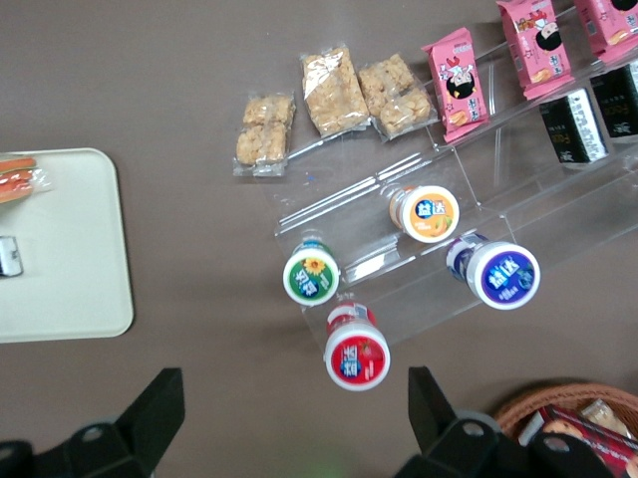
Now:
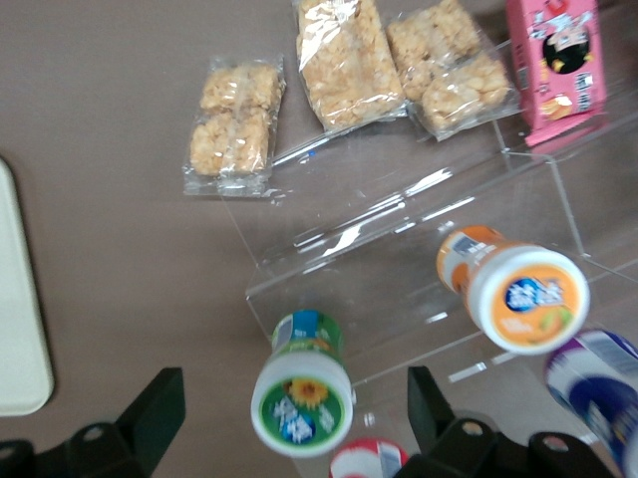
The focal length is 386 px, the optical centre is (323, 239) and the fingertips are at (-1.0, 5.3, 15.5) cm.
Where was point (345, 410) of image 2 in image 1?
[334, 276]
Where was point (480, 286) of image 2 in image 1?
[403, 206]
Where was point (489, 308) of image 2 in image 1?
[408, 217]
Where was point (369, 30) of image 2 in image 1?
[347, 74]
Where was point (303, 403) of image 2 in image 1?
[311, 272]
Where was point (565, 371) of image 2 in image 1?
[452, 254]
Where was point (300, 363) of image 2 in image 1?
[310, 251]
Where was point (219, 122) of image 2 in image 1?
[255, 131]
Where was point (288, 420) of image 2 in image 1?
[304, 282]
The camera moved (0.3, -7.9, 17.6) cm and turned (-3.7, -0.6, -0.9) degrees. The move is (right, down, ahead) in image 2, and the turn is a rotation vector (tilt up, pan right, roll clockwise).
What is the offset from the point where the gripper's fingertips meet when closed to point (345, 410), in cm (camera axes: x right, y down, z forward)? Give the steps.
Match in image 1: (334, 276)
Lens distortion: small
Without the rotation = (334, 276) rotated by (3.7, 0.6, 0.9) degrees = (338, 251)
Shift in y = 251 - 410 = -159 px
Pixels from centre = 251 - 239 = 12 px
Depth = (focal length * move down - pixels from centre * move ahead) / shift = (386 * (-7.9) - 12 * 17.6) / (-159) = (-3049.4 - 211.2) / (-159) = -3260.6 / (-159) = 20.5 cm
Right of the camera = (x - centre x) * depth / focal length = (345 - 323) * 20.5 / 386 = 1.2 cm
Down from the camera = (y - centre y) * depth / focal length = (410 - 239) * 20.5 / 386 = 9.1 cm
From the fingertips = (right, down, depth) - fingertips = (1.2, 9.1, 20.5) - (-1.0, 5.3, 15.5) = (2.2, 3.8, 5.0) cm
Is that point where the fingertips would close? no
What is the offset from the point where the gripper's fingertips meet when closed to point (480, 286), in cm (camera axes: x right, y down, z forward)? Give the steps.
Match in image 1: (403, 206)
Lens distortion: small
Without the rotation = (403, 206) rotated by (3.7, 0.6, 0.9) degrees = (409, 182)
Shift in y = 182 - 286 = -104 px
Pixels from centre = 182 - 239 = -57 px
Depth = (focal length * move down - pixels from centre * move ahead) / shift = (386 * (-7.9) - (-57) * 17.6) / (-104) = (-3049.4 - (-1003.2)) / (-104) = -2046.2 / (-104) = 19.7 cm
Right of the camera = (x - centre x) * depth / focal length = (480 - 323) * 19.7 / 386 = 8.0 cm
Down from the camera = (y - centre y) * depth / focal length = (286 - 239) * 19.7 / 386 = 2.4 cm
From the fingertips = (right, down, depth) - fingertips = (8.0, 2.4, 19.7) - (-1.0, 5.3, 15.5) = (9.0, -2.9, 4.2) cm
Is that point where the fingertips would close? no
